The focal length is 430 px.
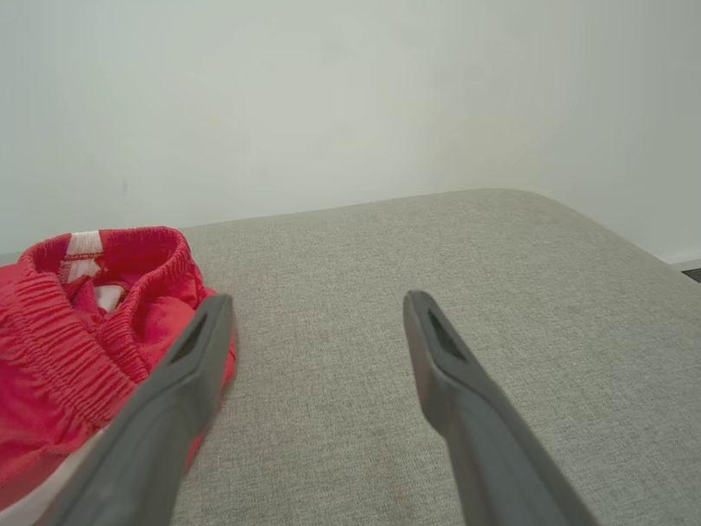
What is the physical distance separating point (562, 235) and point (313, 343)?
25.8 centimetres

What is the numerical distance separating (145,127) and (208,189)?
107mm

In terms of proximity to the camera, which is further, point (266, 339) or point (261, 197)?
point (261, 197)

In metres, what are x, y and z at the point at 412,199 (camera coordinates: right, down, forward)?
(0.069, -0.071, 0.488)

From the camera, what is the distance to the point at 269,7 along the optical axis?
1.700 feet

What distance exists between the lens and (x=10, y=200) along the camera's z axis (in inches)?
21.38

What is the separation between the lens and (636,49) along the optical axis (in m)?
0.64

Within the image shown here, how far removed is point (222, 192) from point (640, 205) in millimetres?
700

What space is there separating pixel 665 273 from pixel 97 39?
2.021ft

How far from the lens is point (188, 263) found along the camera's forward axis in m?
0.26

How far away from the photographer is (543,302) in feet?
0.94

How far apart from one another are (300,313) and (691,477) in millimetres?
215

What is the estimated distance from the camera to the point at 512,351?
0.25m

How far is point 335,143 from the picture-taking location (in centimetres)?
60.3

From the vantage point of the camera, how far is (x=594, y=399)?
0.21 metres

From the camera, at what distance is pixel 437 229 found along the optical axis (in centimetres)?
39.2

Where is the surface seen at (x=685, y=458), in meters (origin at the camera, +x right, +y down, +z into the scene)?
(0.150, 0.087, 0.185)

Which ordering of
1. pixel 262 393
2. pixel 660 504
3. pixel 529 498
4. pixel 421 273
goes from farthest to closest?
pixel 421 273 > pixel 262 393 > pixel 660 504 > pixel 529 498

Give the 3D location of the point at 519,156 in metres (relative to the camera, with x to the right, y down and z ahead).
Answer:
(0.256, -0.160, 0.669)

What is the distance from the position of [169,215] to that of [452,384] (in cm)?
58.9

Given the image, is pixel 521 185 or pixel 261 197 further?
pixel 521 185

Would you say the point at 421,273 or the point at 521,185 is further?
the point at 521,185

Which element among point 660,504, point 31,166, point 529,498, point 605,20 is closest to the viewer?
point 529,498
